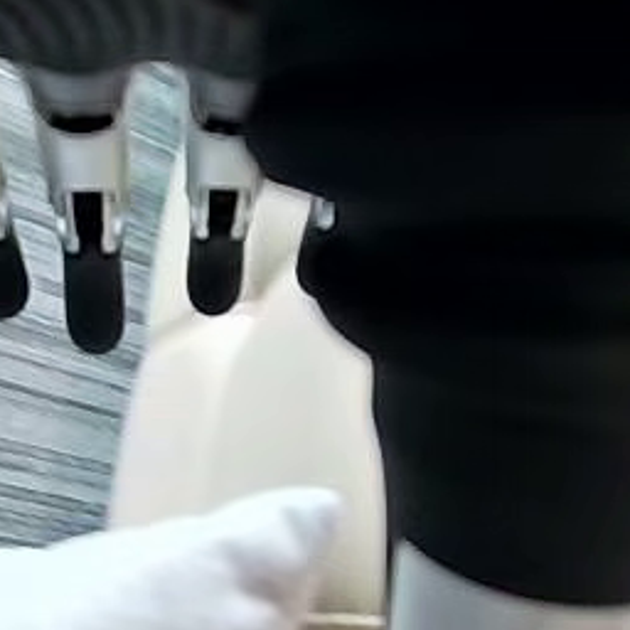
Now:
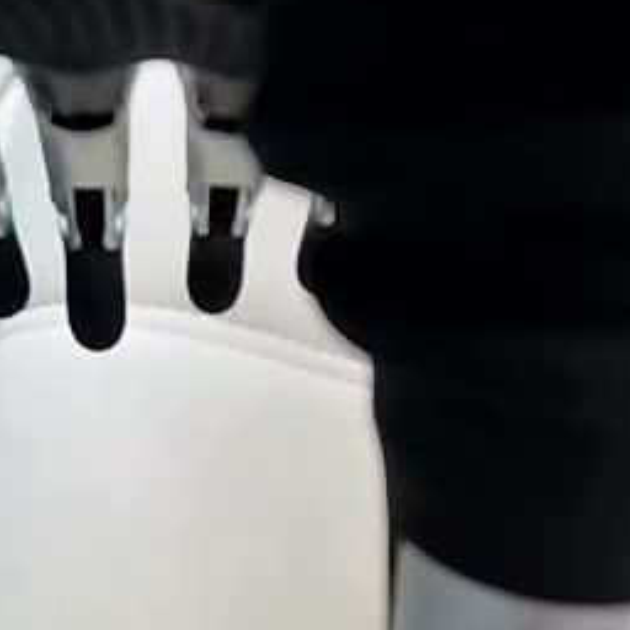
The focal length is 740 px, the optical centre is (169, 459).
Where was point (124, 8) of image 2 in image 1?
on the gripper
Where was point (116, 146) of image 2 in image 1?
on the gripper
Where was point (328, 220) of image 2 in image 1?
on the gripper
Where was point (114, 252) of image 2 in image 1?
on the gripper
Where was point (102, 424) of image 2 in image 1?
hidden
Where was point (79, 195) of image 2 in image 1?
on the gripper
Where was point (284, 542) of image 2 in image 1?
out of view
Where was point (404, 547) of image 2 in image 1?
on the gripper
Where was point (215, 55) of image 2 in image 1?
on the gripper
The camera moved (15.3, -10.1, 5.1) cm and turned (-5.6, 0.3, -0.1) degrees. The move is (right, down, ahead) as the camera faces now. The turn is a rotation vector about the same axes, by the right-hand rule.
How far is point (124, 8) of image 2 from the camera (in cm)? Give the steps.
In image 1: it moves with the camera, so can't triangulate
Estimated depth ≈ 6.5 cm
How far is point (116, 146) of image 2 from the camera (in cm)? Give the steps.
In image 1: it moves with the camera, so can't triangulate
Estimated depth ≈ 12.2 cm
